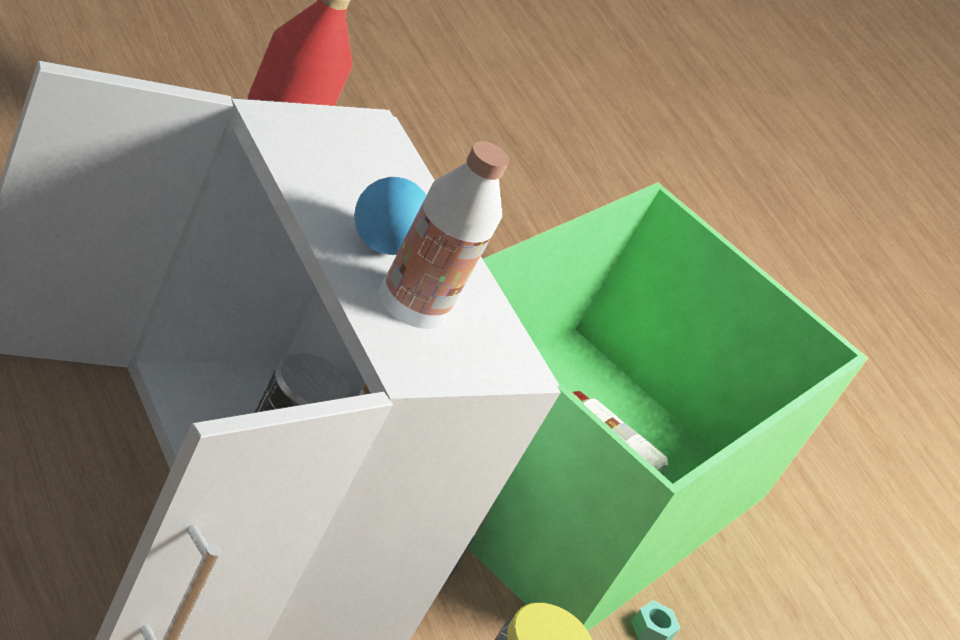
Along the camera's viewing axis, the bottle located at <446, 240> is 137 centimetres out.
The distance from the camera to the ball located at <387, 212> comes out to 144 centimetres.
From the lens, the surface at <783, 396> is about 195 centimetres away.
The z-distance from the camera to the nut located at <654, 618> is 178 centimetres.
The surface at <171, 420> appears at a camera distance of 169 centimetres.
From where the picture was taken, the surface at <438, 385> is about 138 centimetres away.
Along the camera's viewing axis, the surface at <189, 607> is 132 centimetres out.
